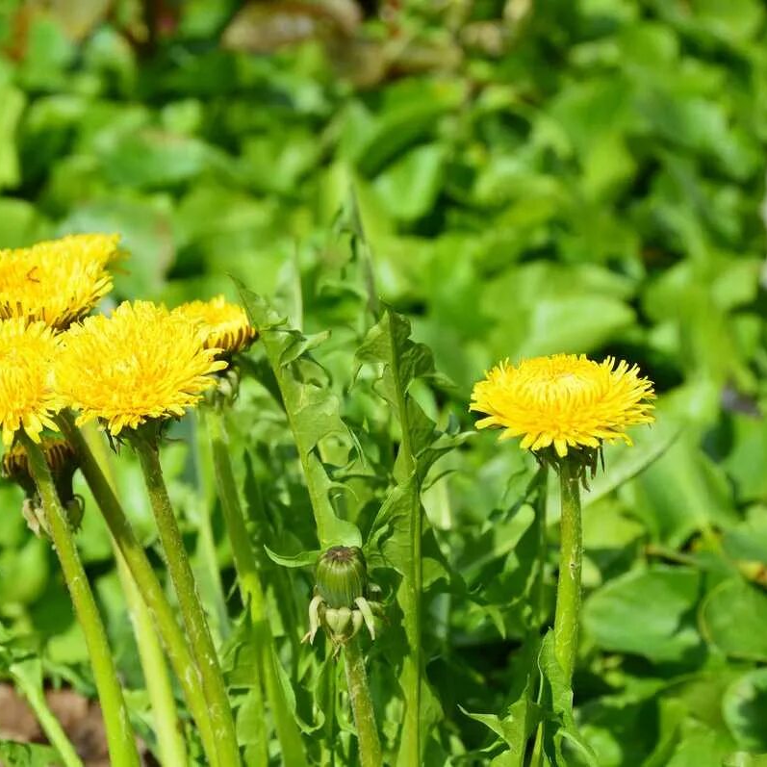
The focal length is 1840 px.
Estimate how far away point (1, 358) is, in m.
0.40
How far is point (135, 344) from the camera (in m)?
0.39
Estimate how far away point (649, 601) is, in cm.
56.7
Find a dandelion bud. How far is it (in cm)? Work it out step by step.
Position in the image: (342, 598)
Endpoints: (338, 651), (345, 547)
Apparent span = sqrt((345 - 338)^2 + (651 - 547)^2) = 104 px
True span ≈ 2.2 cm
Depth = focal length * true span / apparent span = 1840 * 2.2 / 104 = 38.9 cm
